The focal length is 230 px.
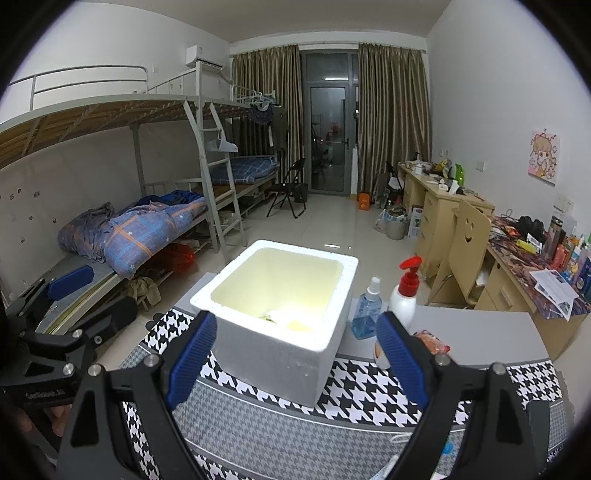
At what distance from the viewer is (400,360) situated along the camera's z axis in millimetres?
84

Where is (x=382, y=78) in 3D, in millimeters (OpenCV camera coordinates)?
(1340, -2666, 2544)

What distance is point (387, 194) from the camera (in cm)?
299.6

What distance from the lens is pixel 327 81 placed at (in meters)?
2.943

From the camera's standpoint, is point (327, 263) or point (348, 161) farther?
point (348, 161)

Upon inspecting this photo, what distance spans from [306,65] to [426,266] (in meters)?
3.578

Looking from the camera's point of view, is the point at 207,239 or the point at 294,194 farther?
the point at 294,194

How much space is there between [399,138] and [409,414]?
12.056ft

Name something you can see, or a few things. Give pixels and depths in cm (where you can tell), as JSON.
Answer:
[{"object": "houndstooth tabletop", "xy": [369, 399], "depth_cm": 27.8}, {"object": "foam box", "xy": [275, 321]}]

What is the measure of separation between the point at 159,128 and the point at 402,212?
119.46 inches

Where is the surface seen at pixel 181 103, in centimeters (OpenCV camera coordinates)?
(-97.4, -125.6, 143.4)

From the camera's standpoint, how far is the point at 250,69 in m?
2.925

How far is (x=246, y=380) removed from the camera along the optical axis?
0.994 ft

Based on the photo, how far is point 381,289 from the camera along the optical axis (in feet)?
5.462

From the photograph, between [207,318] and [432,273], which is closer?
[207,318]

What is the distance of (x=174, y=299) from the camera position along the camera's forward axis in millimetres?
1548

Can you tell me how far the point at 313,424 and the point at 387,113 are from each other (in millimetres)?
3756

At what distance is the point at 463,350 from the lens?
323 millimetres
